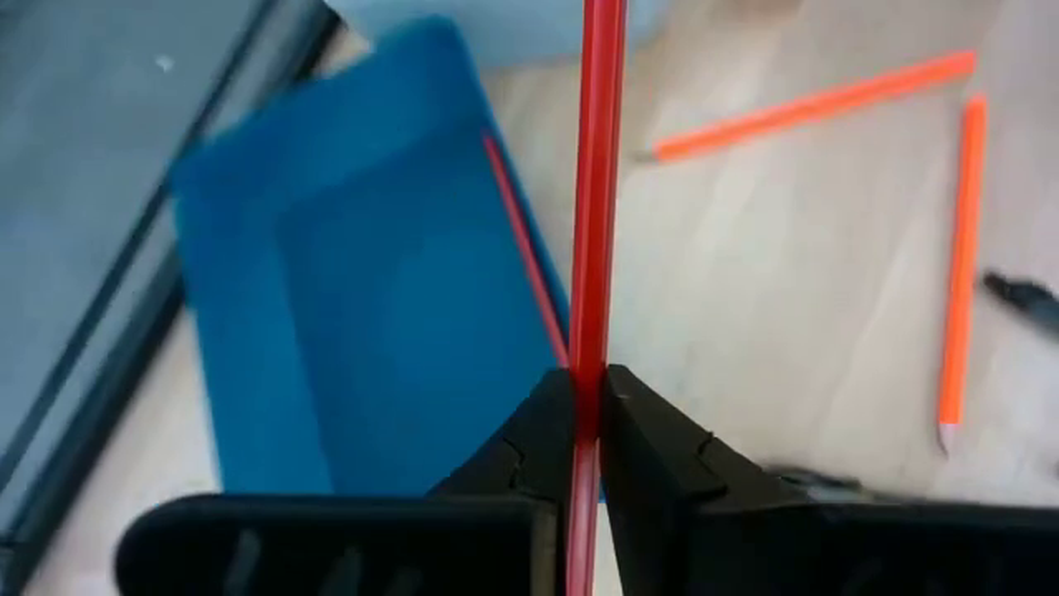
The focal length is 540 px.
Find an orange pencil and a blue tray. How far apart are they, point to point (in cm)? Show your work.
Orange pencil: pixel (972, 151), depth ≈ 25.8 cm
Blue tray: pixel (373, 338), depth ≈ 31.4 cm
Gap across the image ≈ 32.2 cm
Depth gap = 31.4 − 25.8 = 5.6 cm
Straight-line distance = √(gap across the image² + depth gap²) = √(32.2² + 5.6²) = 32.7 cm
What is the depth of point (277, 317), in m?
0.32
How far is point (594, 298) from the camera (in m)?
0.10
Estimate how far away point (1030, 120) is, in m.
0.26
